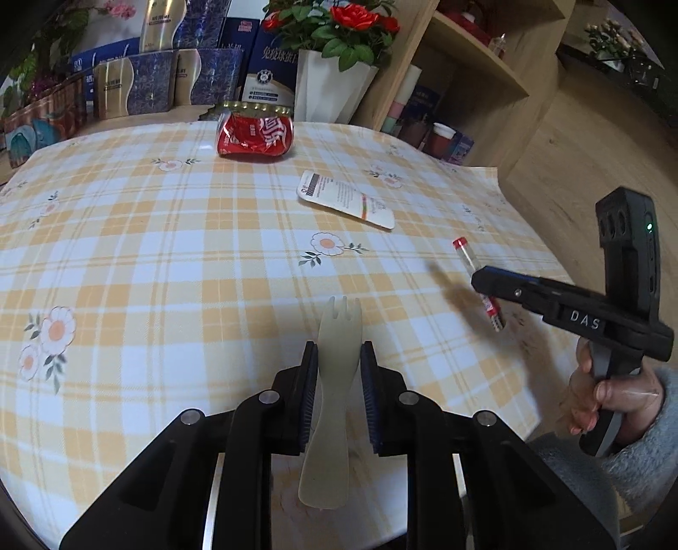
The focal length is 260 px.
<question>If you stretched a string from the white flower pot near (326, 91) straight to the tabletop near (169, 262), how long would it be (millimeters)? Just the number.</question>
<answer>463</answer>
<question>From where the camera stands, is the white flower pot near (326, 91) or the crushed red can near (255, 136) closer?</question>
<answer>crushed red can</answer>
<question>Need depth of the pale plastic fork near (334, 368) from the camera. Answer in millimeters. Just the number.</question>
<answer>123</answer>
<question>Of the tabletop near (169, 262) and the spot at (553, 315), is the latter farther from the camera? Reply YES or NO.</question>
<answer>NO</answer>
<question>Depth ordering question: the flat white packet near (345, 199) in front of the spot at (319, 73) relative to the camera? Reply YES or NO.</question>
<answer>YES</answer>
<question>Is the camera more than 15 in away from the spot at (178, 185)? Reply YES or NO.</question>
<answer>NO</answer>
